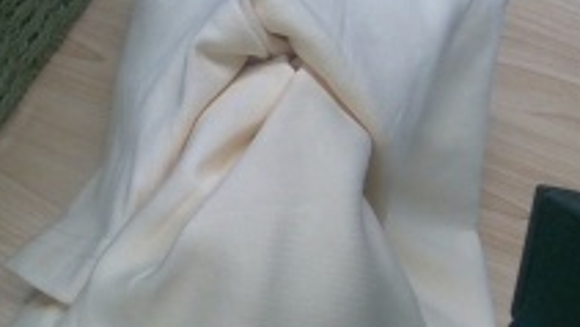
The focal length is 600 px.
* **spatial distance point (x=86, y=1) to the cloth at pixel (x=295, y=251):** 17.0 cm.
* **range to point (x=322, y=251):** 12.4 cm.
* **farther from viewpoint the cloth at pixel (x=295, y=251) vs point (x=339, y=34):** Point (x=339, y=34).
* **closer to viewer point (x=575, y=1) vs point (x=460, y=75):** Point (x=460, y=75).
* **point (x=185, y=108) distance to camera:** 14.3 cm.
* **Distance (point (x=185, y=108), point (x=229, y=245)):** 4.0 cm.
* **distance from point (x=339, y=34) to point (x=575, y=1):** 18.4 cm.
